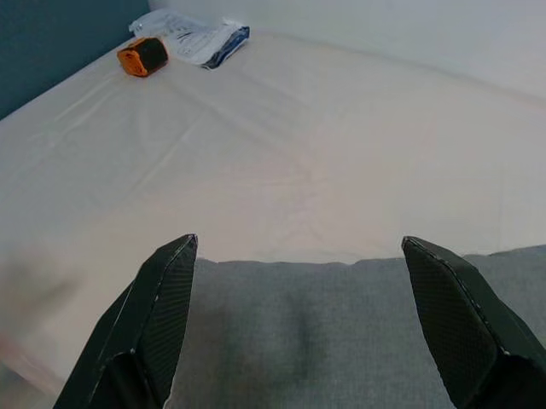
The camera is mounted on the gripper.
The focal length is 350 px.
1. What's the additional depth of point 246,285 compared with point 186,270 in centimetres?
17.2 cm.
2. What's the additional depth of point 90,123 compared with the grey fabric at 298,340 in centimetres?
45.3 cm.
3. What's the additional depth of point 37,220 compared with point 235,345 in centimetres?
27.8 cm.
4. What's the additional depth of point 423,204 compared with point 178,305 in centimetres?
39.9 cm.
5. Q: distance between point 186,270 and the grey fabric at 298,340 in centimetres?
16.0 cm.
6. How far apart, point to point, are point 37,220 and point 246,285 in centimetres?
41.1 cm.
